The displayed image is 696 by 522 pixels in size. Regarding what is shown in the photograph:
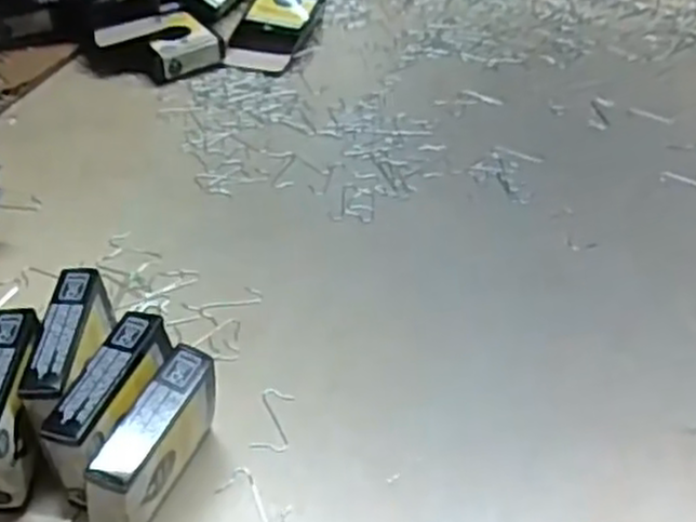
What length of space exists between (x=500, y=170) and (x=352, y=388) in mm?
205

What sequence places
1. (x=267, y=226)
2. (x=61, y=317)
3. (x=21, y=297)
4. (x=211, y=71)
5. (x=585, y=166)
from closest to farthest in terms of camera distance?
1. (x=61, y=317)
2. (x=21, y=297)
3. (x=267, y=226)
4. (x=585, y=166)
5. (x=211, y=71)

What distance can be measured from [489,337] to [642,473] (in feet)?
0.33

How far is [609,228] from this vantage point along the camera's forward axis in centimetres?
51.5

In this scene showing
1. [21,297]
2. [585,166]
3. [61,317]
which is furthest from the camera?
[585,166]

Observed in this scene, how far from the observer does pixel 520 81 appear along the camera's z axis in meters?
0.63

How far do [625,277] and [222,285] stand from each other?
231 mm

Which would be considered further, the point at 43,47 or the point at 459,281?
the point at 43,47

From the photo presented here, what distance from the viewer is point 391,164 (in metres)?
0.55

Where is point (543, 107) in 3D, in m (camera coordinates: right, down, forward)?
(0.140, -0.111, 0.607)

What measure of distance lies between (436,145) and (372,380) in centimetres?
20.6

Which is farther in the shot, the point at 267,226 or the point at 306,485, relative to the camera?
the point at 267,226

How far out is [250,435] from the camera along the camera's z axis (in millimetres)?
397

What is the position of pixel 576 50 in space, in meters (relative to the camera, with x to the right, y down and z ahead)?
(0.179, -0.166, 0.663)

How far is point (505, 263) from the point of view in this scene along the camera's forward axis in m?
0.49

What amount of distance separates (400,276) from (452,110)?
0.566 ft

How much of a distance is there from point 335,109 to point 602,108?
193mm

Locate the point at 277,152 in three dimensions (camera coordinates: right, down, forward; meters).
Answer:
(-0.048, -0.073, 0.555)

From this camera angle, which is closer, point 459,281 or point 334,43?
point 459,281

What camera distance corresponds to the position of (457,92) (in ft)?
2.02

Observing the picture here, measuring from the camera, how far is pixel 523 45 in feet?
2.19

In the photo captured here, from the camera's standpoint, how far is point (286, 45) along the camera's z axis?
62.3 centimetres

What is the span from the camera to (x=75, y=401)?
33.9 centimetres
